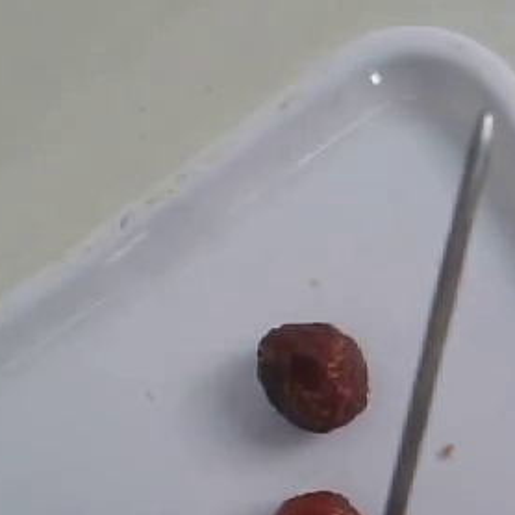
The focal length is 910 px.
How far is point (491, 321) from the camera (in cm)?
20.7
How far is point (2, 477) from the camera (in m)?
0.25
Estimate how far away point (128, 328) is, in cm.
23.6
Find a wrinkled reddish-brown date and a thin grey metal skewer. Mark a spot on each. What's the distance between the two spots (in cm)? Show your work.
Wrinkled reddish-brown date: pixel (314, 373), depth ≈ 20.1 cm
Thin grey metal skewer: pixel (482, 136), depth ≈ 20.4 cm
Gap across the image ≈ 6.5 cm
Depth gap = 20.4 − 20.1 = 0.3 cm
Distance = √(gap across the image² + depth gap²) = √(6.5² + 0.3²) = 6.5 cm
